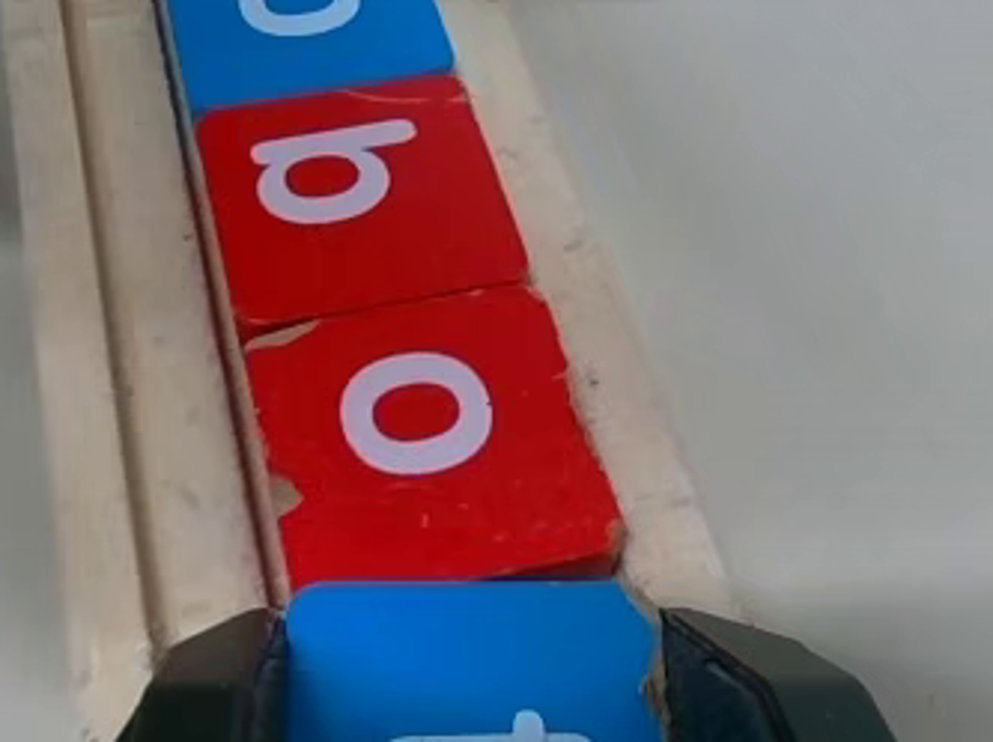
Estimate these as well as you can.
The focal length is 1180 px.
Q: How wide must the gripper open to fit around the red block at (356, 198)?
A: 2.8 centimetres
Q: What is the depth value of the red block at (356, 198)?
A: 11.5 centimetres
